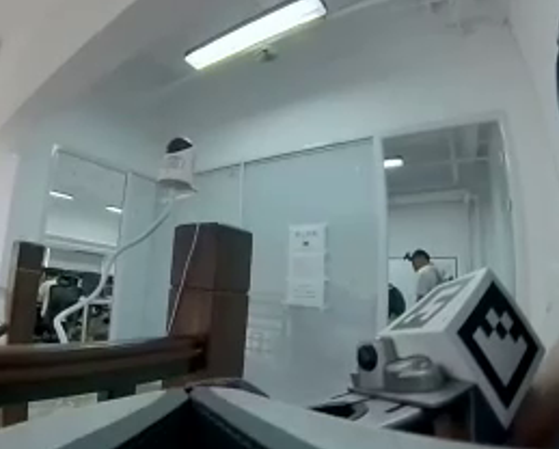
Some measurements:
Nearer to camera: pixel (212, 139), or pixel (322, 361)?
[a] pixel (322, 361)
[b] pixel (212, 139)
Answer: [a]
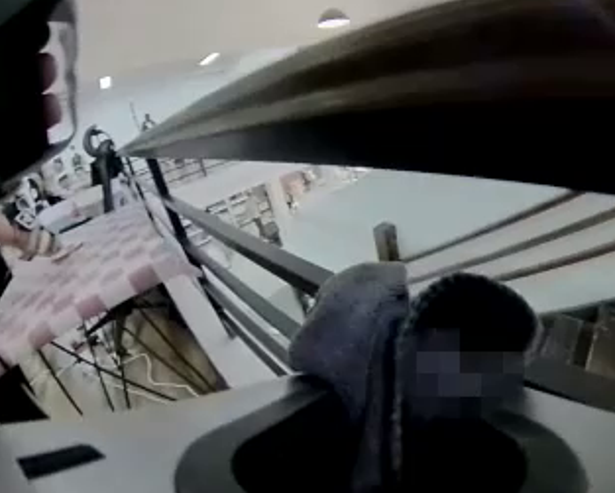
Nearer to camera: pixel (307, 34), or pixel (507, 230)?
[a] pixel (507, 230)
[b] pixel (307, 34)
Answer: [a]
